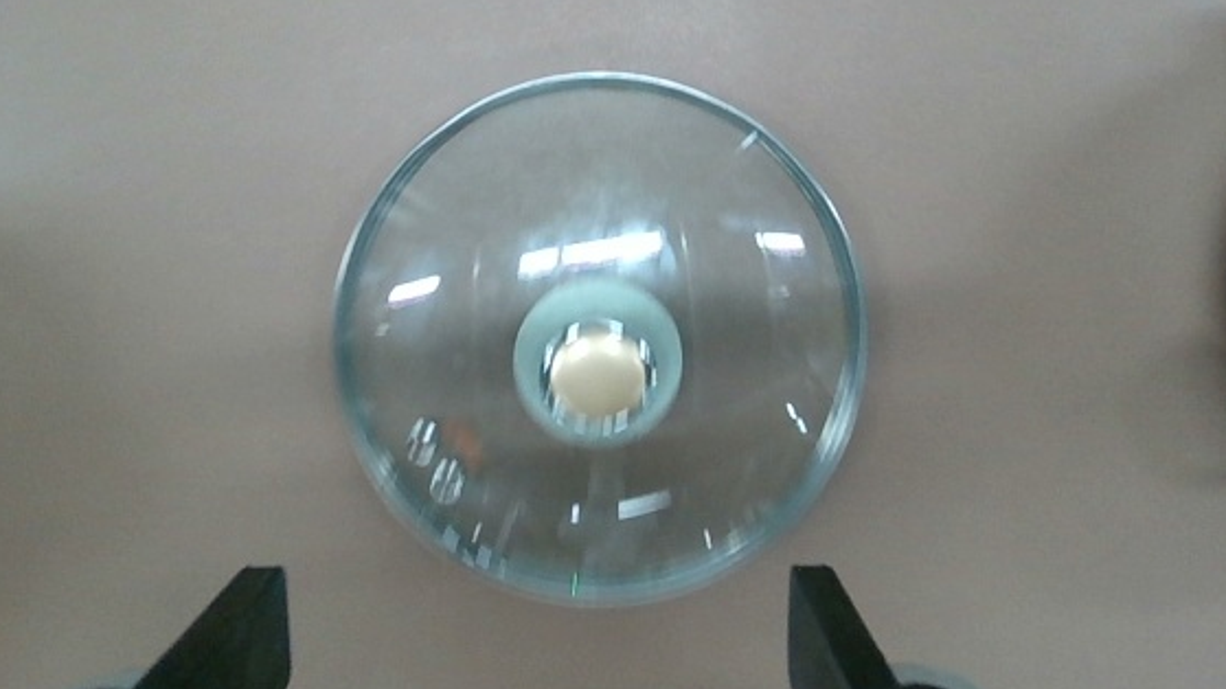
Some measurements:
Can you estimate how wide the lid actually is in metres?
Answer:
0.236m.
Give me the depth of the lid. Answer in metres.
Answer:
0.334m.
